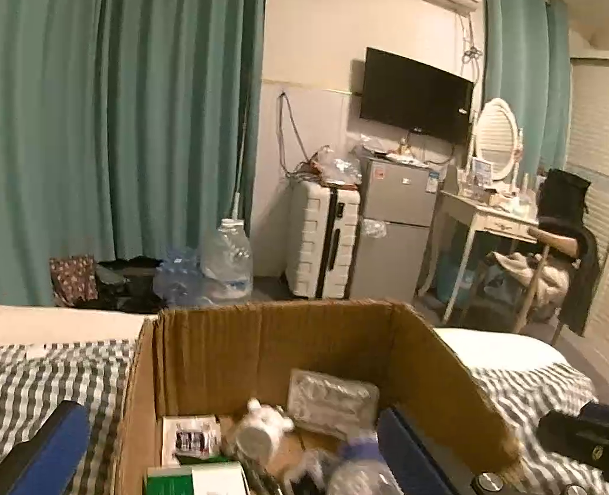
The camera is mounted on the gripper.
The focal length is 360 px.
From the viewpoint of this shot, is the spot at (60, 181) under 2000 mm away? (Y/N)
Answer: Y.
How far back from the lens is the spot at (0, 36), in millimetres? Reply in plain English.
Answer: Relative to the camera, the spot at (0, 36) sits at a depth of 736 mm.
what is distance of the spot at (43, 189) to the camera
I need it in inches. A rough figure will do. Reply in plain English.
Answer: In this image, the depth of the spot at (43, 189) is roughly 49 in.
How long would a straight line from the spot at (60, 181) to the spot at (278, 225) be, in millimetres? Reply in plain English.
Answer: The vector from the spot at (60, 181) to the spot at (278, 225) has a length of 1232 mm.
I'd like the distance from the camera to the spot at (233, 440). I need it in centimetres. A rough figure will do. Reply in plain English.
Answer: In this image, the depth of the spot at (233, 440) is roughly 31 cm.
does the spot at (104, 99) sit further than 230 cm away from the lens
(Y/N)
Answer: N.
